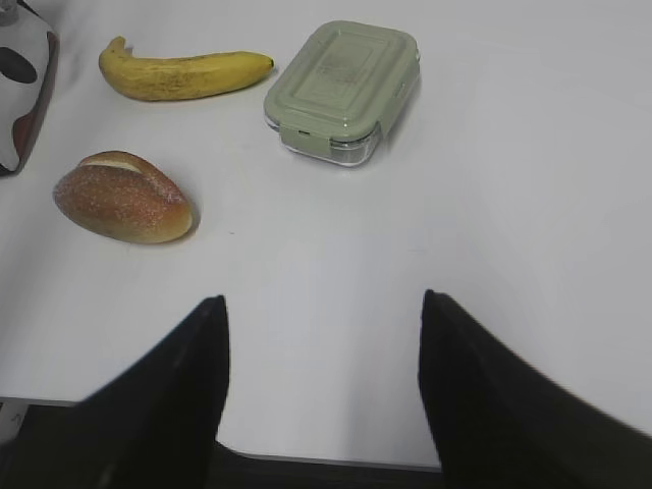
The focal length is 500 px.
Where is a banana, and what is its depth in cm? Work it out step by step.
Location: (144, 78)
Endpoints: (99, 64), (254, 82)
Apparent size = √((254 - 99)² + (82 - 64)²) = 156 px
Actual size ≈ 15.3 cm
Distance = focal length × actual size / apparent size = 500 × 15.3 / 156 = 49.0 cm
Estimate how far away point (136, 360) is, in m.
0.36
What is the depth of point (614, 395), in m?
0.32
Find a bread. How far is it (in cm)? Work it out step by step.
Location: (116, 194)
Endpoints: (108, 235), (145, 161)
Apparent size = √((145 - 108)² + (235 - 161)²) = 83 px
Actual size ≈ 6.5 cm
Distance = focal length × actual size / apparent size = 500 × 6.5 / 83 = 39.2 cm
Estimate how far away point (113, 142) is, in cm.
48.3
